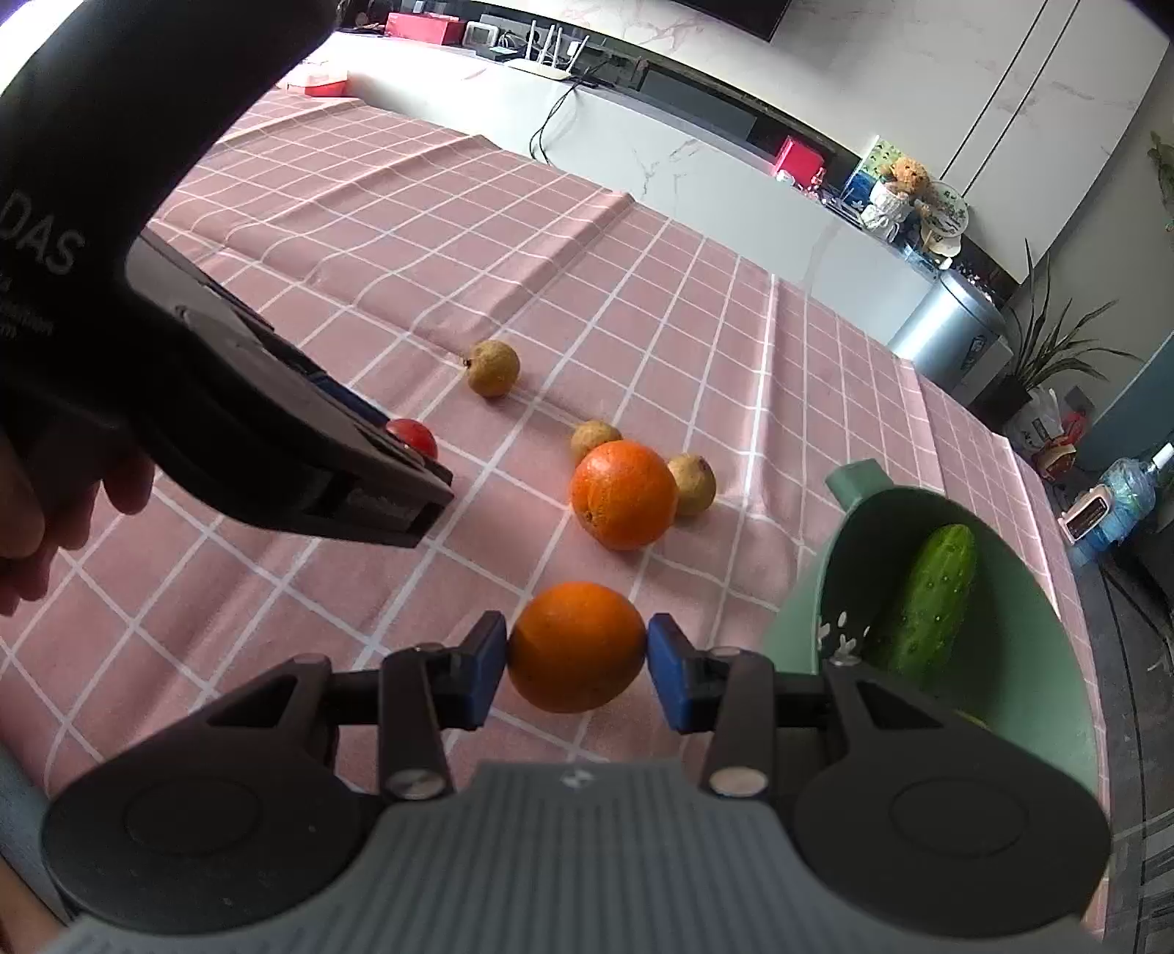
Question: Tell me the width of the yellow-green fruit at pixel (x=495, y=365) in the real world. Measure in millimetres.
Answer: 26 mm

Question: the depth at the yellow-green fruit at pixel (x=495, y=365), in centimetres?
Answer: 24.7 cm

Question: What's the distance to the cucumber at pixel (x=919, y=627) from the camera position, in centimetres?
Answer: 17.7 cm

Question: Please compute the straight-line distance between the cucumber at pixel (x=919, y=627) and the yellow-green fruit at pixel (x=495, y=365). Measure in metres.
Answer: 0.213 m

